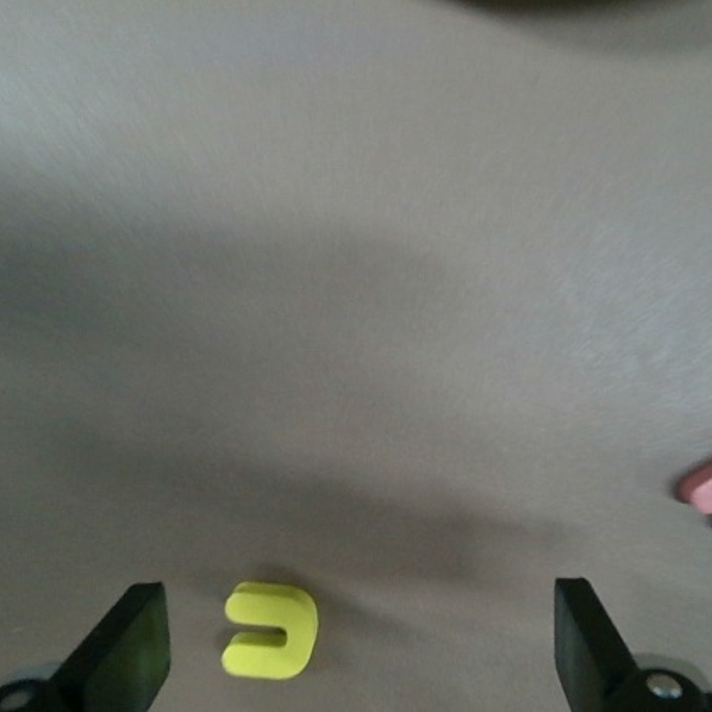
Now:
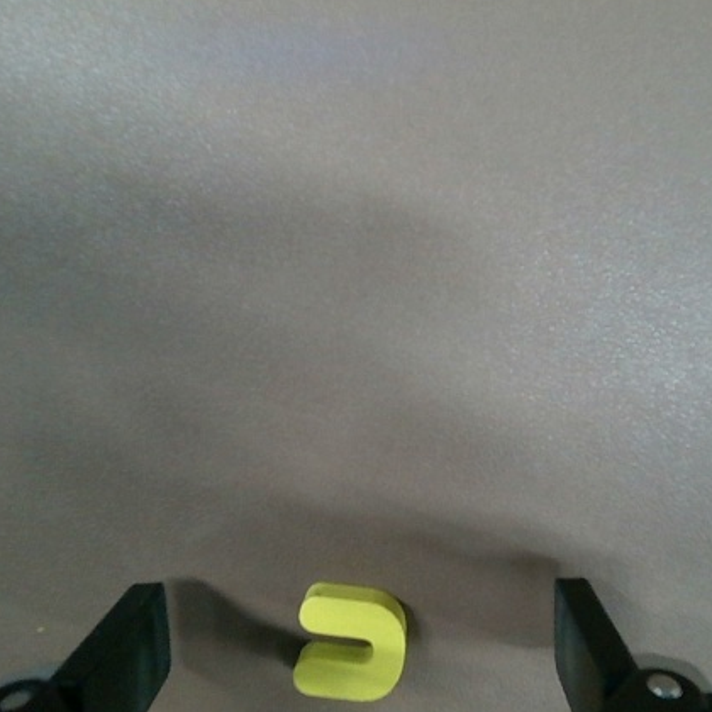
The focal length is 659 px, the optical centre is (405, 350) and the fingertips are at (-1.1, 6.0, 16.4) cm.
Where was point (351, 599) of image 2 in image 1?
[270, 594]
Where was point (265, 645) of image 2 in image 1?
[200, 633]
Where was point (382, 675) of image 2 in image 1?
[295, 657]
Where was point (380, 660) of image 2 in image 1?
[294, 644]
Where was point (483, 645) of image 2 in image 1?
[384, 625]
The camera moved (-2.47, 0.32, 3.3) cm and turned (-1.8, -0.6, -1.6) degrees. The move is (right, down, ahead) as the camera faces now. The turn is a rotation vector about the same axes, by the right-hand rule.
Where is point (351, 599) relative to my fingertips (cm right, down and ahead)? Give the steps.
In image 1: (270, 594)
Lens distortion: small
Without the rotation = (270, 594) rotated by (1.8, 0.6, 1.6) degrees = (272, 567)
Parallax in x = 272 - 351 = -79 px
Pixels from centre = 272 - 405 = -133 px
Depth = (focal length * move right - pixels from centre * move ahead) / parallax = (659 * (-2.47) - (-133) * 3.3) / (-79) = (-1627.73 - (-438.9)) / (-79) = -1188.83 / (-79) = 15.0 cm
Right of the camera = (x - centre x) * depth / focal length = (351 - 405) * 15.0 / 659 = -1.2 cm
Down from the camera = (y - centre y) * depth / focal length = (599 - 350) * 15.0 / 659 = 5.7 cm
From the fingertips = (right, down, depth) - fingertips = (-1.2, 5.7, 15.0) - (-1.1, 6.0, 16.4) = (-0.1, -0.3, -1.4) cm
Would closing now pinch that exact spot? yes
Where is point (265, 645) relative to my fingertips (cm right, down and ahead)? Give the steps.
In image 1: (200, 633)
Lens distortion: small
Without the rotation = (200, 633) rotated by (1.8, 0.6, 1.6) degrees = (203, 602)
Parallax in x = 203 - 265 = -62 px
Pixels from centre = 203 - 405 = -202 px
Depth = (focal length * move right - pixels from centre * move ahead) / parallax = (659 * (-2.47) - (-202) * 3.3) / (-62) = (-1627.73 - (-666.6)) / (-62) = -961.13 / (-62) = 15.5 cm
Right of the camera = (x - centre x) * depth / focal length = (265 - 405) * 15.5 / 659 = -3.3 cm
Down from the camera = (y - centre y) * depth / focal length = (645 - 350) * 15.5 / 659 = 6.9 cm
From the fingertips = (right, down, depth) - fingertips = (-3.3, 6.9, 15.5) - (-1.1, 6.0, 16.4) = (-2.2, 0.9, -0.9) cm
Would closing now pinch that exact spot? maybe
